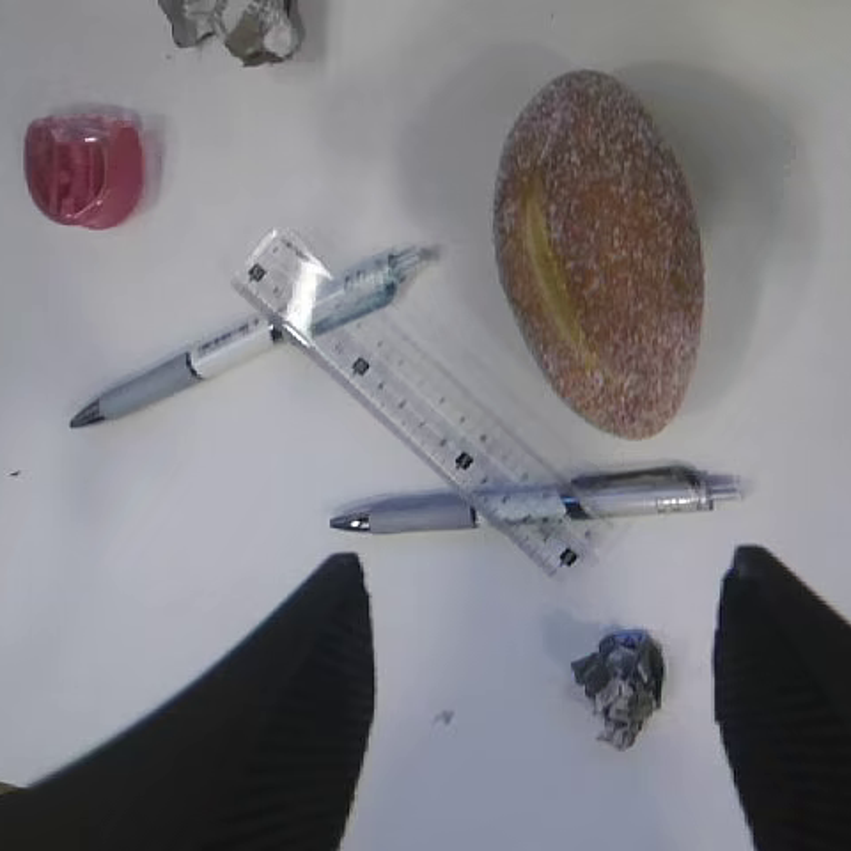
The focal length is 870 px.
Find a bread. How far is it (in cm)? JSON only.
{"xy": [598, 247], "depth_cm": 24.8}
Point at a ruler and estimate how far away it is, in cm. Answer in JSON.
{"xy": [419, 401], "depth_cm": 31.0}
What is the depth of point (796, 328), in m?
0.301
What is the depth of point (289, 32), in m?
0.300
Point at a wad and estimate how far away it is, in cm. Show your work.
Location: (621, 688)
Opposite edges: (589, 702), (665, 668)
Size in the image = sqrt((665 - 589)**2 + (702 - 668)**2) = 83 px
Physical size ~ 2.9 cm
Distance = focal length * physical size / size in the image = 870 * 2.9 / 83 = 30.4 cm
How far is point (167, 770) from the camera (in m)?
0.070
